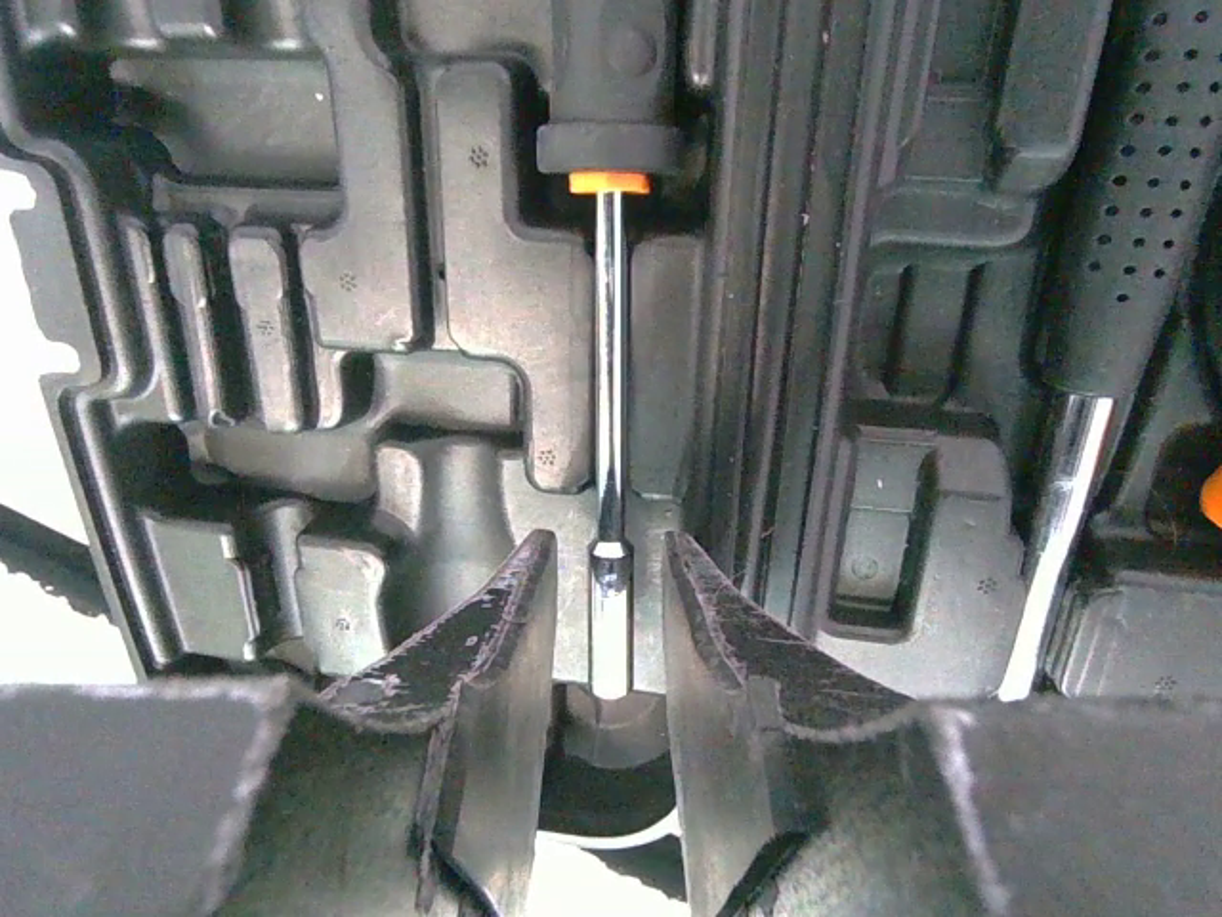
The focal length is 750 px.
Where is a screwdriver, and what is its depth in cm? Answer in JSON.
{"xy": [608, 134], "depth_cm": 12.1}
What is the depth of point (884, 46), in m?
0.111
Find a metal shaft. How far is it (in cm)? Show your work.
Pixel: (608, 553)
Endpoints: (611, 191), (611, 698)
Span in the image = 698 − 191 = 507 px
Real span ≈ 10.5 cm
Depth = focal length × real span ÷ span in the image = 750 × 10.5 ÷ 507 = 15.5 cm
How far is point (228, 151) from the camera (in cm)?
14.9
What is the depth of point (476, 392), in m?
0.162
